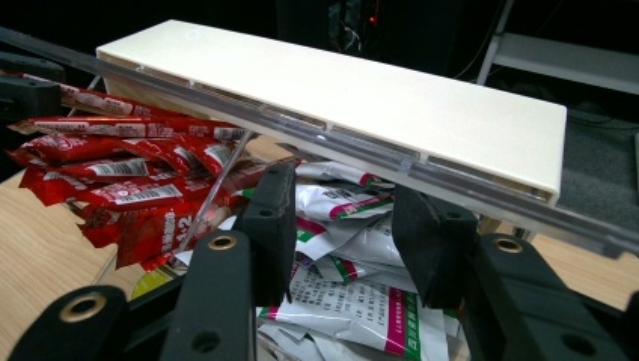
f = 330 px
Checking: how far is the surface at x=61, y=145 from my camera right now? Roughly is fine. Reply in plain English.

7 in.

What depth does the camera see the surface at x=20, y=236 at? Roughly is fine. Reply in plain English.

About 17 in from the camera.

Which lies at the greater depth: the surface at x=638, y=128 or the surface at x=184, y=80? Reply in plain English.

Looks like the surface at x=638, y=128.

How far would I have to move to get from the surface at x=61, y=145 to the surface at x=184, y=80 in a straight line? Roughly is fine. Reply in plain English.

It's about 3 in.

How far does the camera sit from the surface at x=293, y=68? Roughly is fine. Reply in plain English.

Depth: 7 in.

